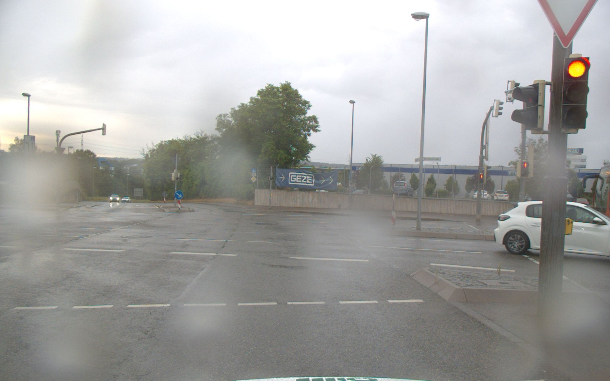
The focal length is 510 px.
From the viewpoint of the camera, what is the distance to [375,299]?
7164mm

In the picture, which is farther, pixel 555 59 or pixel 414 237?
pixel 414 237

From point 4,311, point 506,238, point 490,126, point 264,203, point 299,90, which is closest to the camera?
point 4,311

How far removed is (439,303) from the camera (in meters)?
7.01

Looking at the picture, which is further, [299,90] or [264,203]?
[299,90]

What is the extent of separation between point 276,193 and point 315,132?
8646 mm

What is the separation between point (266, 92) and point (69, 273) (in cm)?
4079

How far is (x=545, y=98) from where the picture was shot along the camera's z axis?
6234 millimetres

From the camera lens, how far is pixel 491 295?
7.43m

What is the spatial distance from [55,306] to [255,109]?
43.0 metres

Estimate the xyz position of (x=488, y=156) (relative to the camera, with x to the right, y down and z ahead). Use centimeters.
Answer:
(1124, -185, 3237)

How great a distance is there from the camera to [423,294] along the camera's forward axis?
761 cm

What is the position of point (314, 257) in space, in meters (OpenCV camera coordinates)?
(0.11, 1.53, 11.68)

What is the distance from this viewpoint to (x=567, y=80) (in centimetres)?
615

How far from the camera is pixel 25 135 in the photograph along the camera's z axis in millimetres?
37288

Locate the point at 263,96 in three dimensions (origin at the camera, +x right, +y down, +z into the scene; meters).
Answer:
(-4.41, -8.27, 48.90)

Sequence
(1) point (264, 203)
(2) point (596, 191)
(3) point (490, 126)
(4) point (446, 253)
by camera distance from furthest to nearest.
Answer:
(1) point (264, 203) → (3) point (490, 126) → (2) point (596, 191) → (4) point (446, 253)

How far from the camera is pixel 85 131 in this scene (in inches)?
1623

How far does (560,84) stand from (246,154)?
153ft

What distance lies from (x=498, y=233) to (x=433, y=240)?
2.72m

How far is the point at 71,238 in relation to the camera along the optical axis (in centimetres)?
1608

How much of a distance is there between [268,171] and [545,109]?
1659 inches

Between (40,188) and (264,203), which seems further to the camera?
(40,188)
